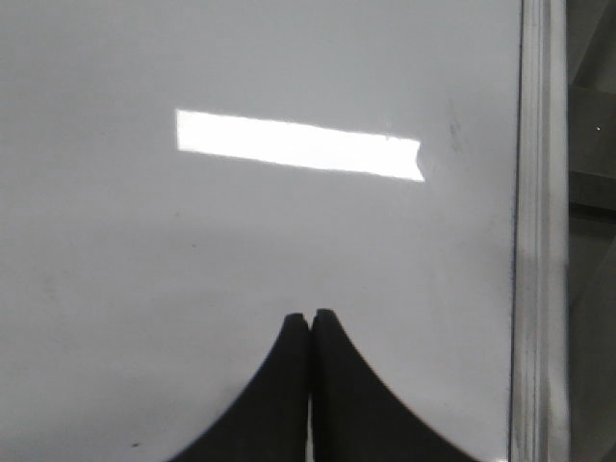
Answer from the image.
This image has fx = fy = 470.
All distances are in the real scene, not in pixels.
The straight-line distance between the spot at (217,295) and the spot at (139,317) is 2.6 centimetres.
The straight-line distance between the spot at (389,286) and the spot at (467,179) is 5.3 centimetres.
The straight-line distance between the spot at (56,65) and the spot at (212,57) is 5.5 centimetres.
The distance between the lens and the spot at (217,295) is 16.1 centimetres.
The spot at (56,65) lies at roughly 17.1 centimetres from the camera.
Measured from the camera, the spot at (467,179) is 18.3 centimetres away.
